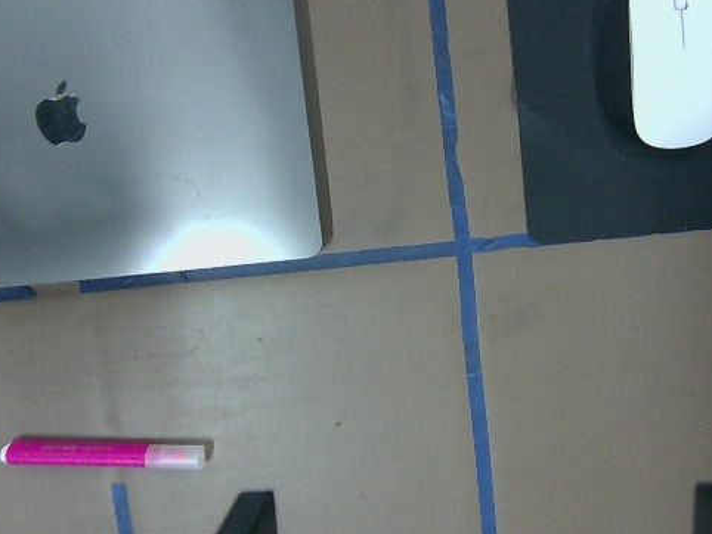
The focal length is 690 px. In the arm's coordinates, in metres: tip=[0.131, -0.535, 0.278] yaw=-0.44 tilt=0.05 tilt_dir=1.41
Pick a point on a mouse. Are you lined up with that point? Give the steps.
Mouse: at (678, 3)
Where the gripper would land: (456, 318)
Gap right in the picture ≈ 0.131 m
Gap up in the picture ≈ 0.187 m
Picture right, in the arm's axes = (cos(yaw), sin(yaw)) = (cos(-0.44), sin(-0.44)) = (0.905, -0.426)
Picture up, in the arm's axes = (-sin(yaw), cos(yaw)) = (0.426, 0.905)
Move = gap right · picture right + gap up · picture up = 0.131 · (0.905, -0.426) + 0.187 · (0.426, 0.905) = (0.198, 0.113) m
Goal = tip + move = (0.131, -0.535) + (0.198, 0.113) = (0.329, -0.422) m
Distance to move = √(0.198² + 0.113²) = 0.228 m
Lined up (within 0.02 m)? 0.228 ≥ 0.02, so no
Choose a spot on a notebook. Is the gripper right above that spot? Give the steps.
Notebook: at (133, 126)
Where the gripper would land: (456, 318)
Gap right in the picture ≈ -0.198 m
Gap up in the picture ≈ 0.125 m
Picture right, in the arm's axes = (cos(yaw), sin(yaw)) = (cos(-0.44), sin(-0.44)) = (0.905, -0.426)
Picture up, in the arm's axes = (-sin(yaw), cos(yaw)) = (0.426, 0.905)
Move = gap right · picture right + gap up · picture up = -0.198 · (0.905, -0.426) + 0.125 · (0.426, 0.905) = (-0.126, 0.197) m
Goal = tip + move = (0.131, -0.535) + (-0.126, 0.197) = (0.005, -0.338) m
Distance to move = √((-0.126)² + 0.197²) = 0.234 m
Lined up (within 0.02 m)? 0.234 ≥ 0.02, so no
